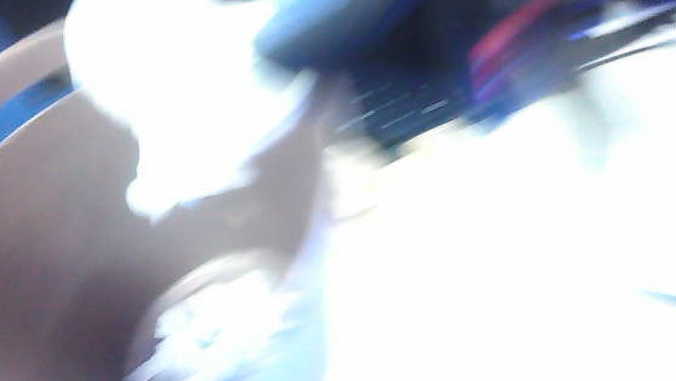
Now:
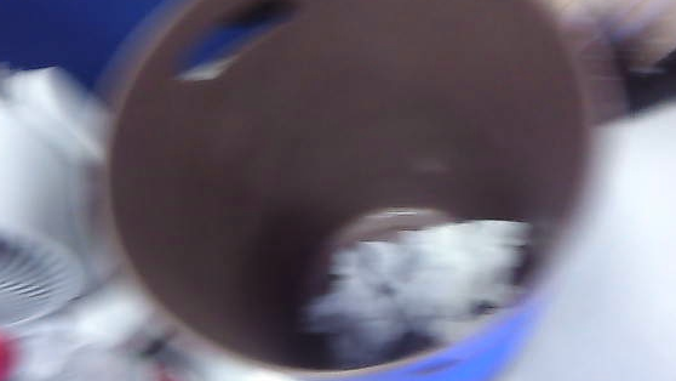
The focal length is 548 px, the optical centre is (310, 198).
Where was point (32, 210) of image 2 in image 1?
out of view
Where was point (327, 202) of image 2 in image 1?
[145, 265]
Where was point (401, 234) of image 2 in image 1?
[224, 288]
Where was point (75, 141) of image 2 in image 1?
out of view
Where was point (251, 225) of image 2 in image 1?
[59, 299]
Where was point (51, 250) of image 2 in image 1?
out of view
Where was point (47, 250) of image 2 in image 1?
out of view
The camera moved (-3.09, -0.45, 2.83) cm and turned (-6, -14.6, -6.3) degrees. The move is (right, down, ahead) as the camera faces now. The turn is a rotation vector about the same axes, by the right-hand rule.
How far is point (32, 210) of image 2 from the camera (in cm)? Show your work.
In image 1: out of view, so can't triangulate
Depth by eye: about 38.3 cm
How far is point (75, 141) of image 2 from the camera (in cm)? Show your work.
In image 1: out of view, so can't triangulate
Depth by eye: about 44.0 cm
